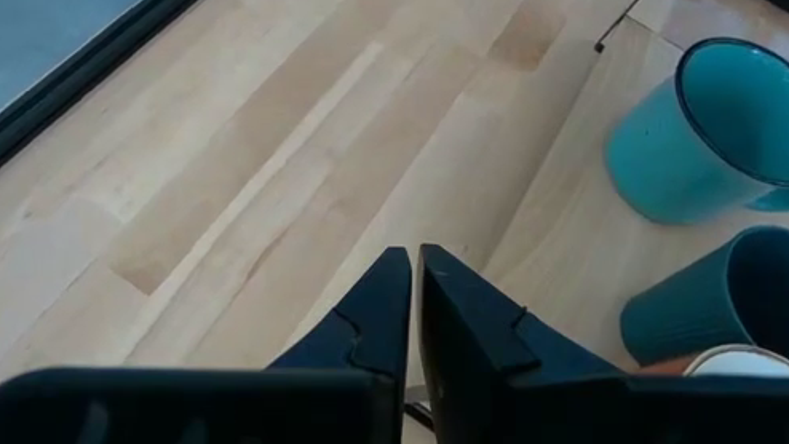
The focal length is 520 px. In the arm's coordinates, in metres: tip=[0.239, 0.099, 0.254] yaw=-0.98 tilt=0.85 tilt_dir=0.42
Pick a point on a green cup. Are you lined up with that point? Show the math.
Green cup: at (765, 294)
Where the gripper would land if lowered straight down: (310, 394)
Offset right in the image ≈ 0.256 m
Offset up in the image ≈ 0.046 m
Image right, in the arm's axes = (cos(yaw), sin(yaw)) = (cos(-0.98), sin(-0.98)) = (0.557, -0.830)
Image up, in the arm's axes = (-sin(yaw), cos(yaw)) = (0.830, 0.557)
Move = offset right · image right + offset up · image up = 0.256 · (0.557, -0.830) + 0.046 · (0.830, 0.557) = (0.181, -0.187) m
New position = tip + move = (0.239, 0.099) + (0.181, -0.187) = (0.420, -0.088) m
Length of the move = √(0.181² + (-0.187)²) = 0.260 m
Lined up (within 0.02 m)? 0.260 ≥ 0.02, so no
